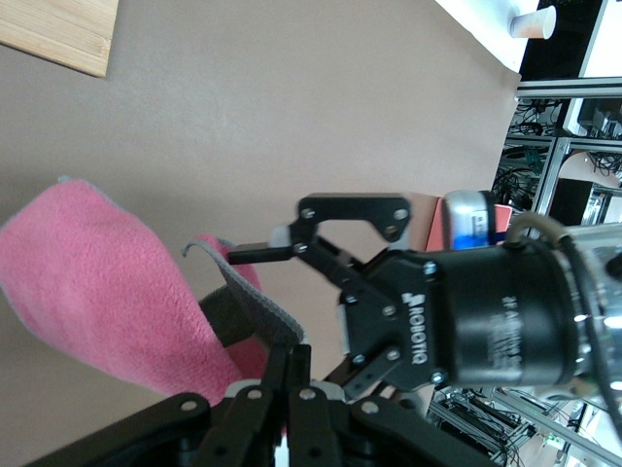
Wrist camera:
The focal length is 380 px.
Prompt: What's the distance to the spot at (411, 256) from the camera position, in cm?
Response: around 21.9 cm

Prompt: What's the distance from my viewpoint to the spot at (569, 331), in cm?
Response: around 19.3 cm

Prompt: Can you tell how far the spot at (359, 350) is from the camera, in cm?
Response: around 22.4 cm

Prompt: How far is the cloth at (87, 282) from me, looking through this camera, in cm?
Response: around 25.0 cm

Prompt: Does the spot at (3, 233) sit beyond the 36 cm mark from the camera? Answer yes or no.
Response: no

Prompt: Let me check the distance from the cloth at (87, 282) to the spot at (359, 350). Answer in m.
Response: around 0.184 m

